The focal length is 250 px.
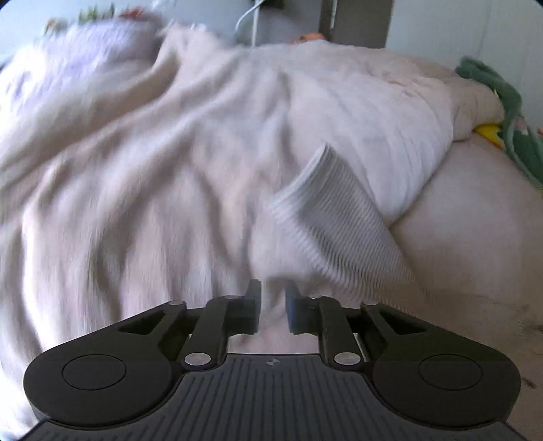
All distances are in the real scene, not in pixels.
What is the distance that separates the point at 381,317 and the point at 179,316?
0.228 feet

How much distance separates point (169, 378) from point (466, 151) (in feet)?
2.438

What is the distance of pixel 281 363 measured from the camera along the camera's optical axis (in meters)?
0.057

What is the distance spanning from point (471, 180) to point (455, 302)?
0.325m

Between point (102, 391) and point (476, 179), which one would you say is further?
point (476, 179)

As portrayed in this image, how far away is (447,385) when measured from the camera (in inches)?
1.56

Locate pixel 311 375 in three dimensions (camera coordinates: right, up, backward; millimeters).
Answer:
(10, -36, -52)

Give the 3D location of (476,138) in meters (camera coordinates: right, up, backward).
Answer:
(0.670, 0.284, -0.583)

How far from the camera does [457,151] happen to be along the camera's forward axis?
0.486m

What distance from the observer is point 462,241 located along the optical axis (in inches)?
11.75

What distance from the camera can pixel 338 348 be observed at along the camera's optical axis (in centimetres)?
6.2

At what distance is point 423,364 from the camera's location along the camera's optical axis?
0.049 meters

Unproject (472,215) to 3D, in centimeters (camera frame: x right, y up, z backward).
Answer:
(35.8, 1.7, -34.3)

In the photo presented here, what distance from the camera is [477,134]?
24.09 inches

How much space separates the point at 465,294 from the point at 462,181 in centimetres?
27.3

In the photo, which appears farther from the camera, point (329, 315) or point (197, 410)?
point (329, 315)

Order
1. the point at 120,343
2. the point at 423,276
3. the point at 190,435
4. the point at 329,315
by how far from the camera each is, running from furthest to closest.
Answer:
the point at 423,276, the point at 329,315, the point at 120,343, the point at 190,435

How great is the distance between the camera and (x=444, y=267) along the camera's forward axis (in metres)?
0.266

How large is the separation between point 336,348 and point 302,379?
1.6 cm

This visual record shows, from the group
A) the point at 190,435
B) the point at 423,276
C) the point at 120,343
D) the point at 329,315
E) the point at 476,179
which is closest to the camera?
the point at 190,435

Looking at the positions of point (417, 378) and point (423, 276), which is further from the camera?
point (423, 276)

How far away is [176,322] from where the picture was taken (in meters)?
0.077
